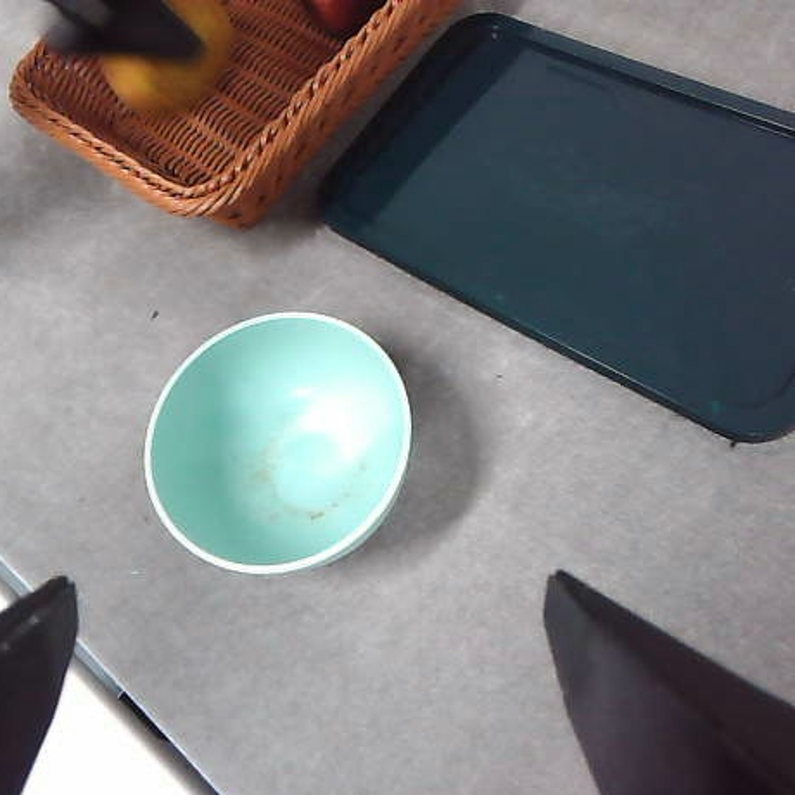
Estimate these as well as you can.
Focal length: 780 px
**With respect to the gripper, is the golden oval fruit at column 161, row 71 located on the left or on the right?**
Left

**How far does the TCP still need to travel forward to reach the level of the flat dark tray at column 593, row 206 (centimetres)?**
Approx. 30.2 centimetres

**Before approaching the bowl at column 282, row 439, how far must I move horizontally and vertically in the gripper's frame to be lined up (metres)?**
Left: 0.015 metres / down: 0.083 metres

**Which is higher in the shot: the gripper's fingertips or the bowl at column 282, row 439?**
The bowl at column 282, row 439

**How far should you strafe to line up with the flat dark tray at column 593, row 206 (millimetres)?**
Right: 143 millimetres

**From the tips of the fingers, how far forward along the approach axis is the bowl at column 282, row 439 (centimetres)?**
Approx. 25.7 centimetres

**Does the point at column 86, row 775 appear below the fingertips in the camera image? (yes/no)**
Yes

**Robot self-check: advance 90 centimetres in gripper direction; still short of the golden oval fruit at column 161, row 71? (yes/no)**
No

